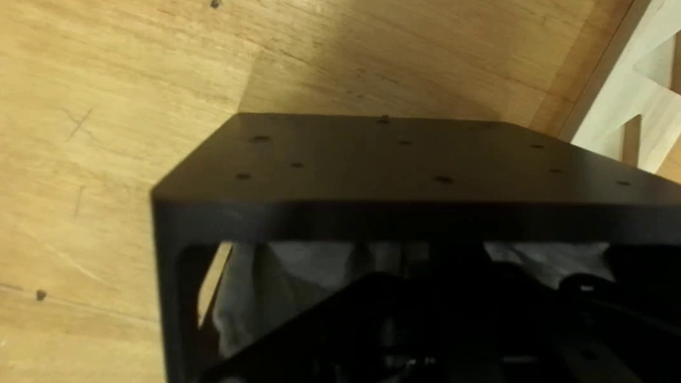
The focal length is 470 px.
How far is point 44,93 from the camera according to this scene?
0.717 ft

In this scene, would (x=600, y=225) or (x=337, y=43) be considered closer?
(x=600, y=225)

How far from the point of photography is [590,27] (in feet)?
0.73

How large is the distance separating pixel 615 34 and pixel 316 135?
0.16m

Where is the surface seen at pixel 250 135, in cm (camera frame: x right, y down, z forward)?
(-3.2, -2.0, 16.8)

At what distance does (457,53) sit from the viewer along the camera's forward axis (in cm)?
22.3

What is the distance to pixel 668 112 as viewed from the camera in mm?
225

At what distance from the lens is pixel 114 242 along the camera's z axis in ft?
0.79

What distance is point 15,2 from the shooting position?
20.7 cm

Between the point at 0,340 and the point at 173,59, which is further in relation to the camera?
the point at 0,340

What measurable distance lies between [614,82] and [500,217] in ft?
0.54

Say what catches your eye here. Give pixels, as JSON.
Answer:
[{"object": "white cloth", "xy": [315, 263]}]

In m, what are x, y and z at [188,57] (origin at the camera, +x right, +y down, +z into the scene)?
(-0.069, -0.061, 0.217)

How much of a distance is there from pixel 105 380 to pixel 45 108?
14.9 cm

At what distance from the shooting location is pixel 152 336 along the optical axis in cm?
26.0

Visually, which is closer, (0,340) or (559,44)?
(559,44)

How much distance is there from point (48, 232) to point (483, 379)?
0.758ft

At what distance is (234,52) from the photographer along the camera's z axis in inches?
8.56
